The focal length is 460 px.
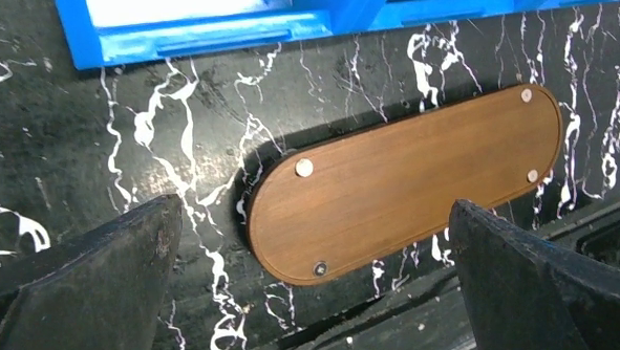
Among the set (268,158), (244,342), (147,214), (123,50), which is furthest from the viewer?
(244,342)

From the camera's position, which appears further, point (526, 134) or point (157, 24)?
point (526, 134)

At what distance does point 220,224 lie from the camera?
0.323 m

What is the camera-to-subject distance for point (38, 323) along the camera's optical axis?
3.05 inches

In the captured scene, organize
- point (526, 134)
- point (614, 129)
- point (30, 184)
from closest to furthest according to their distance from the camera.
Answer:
point (30, 184) → point (526, 134) → point (614, 129)

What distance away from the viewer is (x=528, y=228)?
0.466m

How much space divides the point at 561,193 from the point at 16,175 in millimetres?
489

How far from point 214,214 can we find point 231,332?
0.094 meters

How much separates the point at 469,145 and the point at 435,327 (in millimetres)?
186

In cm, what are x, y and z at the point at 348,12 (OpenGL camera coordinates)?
(2.2, 9.2, -25.1)

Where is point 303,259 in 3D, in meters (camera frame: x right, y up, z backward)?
(-0.004, -0.059, -0.326)

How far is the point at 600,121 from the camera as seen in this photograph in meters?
0.482

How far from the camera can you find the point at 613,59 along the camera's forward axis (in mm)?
470

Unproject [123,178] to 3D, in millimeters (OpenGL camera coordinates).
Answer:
(-118, -2, -289)

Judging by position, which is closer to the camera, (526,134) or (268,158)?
(268,158)

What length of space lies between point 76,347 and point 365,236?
0.270m

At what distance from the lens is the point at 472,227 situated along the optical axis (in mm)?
127

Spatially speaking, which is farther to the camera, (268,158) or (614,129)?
(614,129)

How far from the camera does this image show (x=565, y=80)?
445mm

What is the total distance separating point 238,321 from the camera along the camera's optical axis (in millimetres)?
346

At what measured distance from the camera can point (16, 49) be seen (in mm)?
249

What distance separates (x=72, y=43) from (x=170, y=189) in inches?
4.89
